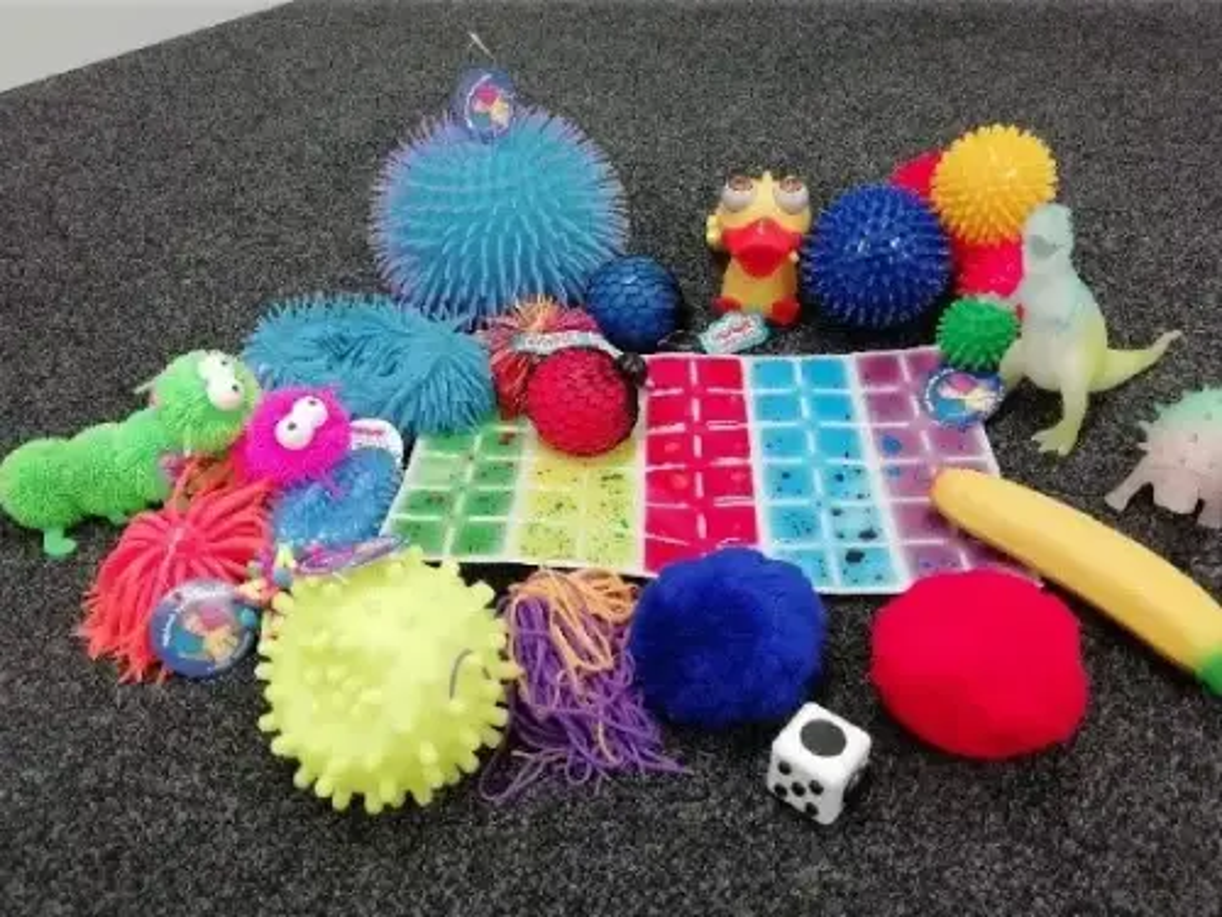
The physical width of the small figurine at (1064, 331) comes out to 3.8 in.
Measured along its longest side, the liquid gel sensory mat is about 13.5 in.
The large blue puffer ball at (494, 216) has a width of 6.1 in.
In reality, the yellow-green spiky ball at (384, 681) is 5.0 in wide.
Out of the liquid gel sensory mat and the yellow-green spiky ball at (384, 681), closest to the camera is the yellow-green spiky ball.
